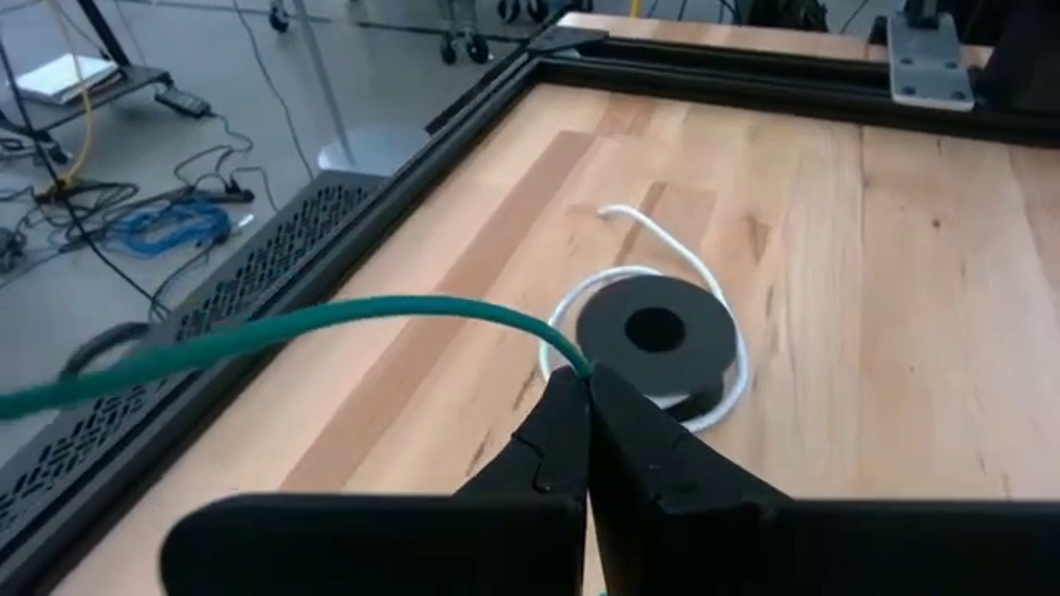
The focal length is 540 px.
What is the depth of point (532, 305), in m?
0.289
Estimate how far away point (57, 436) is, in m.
0.465
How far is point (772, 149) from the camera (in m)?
0.382
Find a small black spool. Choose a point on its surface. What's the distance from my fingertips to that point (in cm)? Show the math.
Where the fingertips would meet: at (584, 397), depth ≈ 11.0 cm
Small black spool: at (656, 328), depth ≈ 23.8 cm
Forward = object depth − fingertip depth = 23.8 − 11.0 = 12.8 cm
Right of the fingertips ≈ 4.4 cm
Down from the fingertips ≈ -0.8 cm
Distance = √(forward² + right² + down²) = √(12.8² + 4.4² + (-0.8)²) = 13.6 cm
